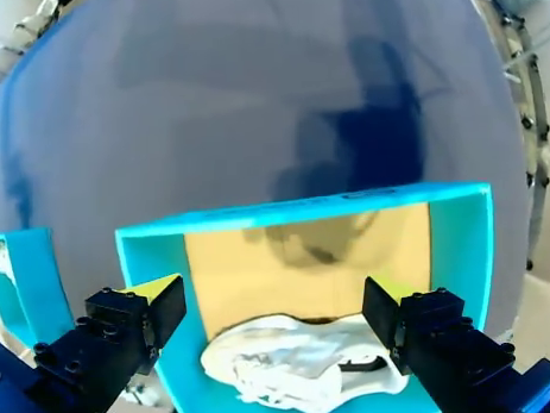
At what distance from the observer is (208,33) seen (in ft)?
1.090

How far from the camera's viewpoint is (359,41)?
30.1cm

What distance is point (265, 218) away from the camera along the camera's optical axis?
199mm

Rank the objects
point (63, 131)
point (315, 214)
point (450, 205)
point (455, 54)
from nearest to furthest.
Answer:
point (315, 214) → point (450, 205) → point (455, 54) → point (63, 131)

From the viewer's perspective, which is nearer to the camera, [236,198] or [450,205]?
[450,205]

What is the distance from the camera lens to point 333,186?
12.80 inches

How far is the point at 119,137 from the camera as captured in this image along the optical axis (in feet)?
1.214

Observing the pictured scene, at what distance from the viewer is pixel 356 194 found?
0.268 m

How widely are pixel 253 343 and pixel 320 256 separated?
0.488 ft

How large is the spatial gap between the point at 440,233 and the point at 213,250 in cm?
31.5

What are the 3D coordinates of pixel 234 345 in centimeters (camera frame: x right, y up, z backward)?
(-5.4, -19.1, -30.3)

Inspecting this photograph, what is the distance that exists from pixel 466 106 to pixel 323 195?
27.3cm

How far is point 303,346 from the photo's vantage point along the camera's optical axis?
0.914 feet

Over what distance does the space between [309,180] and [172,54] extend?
31.2 cm

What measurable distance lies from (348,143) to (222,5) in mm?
322

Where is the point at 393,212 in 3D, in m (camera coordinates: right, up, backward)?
(0.160, -0.011, -0.314)

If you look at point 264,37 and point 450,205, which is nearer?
point 450,205

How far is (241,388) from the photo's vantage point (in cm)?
26.8

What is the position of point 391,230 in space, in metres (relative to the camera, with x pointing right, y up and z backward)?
(0.158, -0.035, -0.316)

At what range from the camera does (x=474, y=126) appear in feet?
0.932

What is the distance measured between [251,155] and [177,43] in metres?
0.247

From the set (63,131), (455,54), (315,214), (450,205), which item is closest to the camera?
(315,214)

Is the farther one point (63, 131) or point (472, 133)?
point (63, 131)
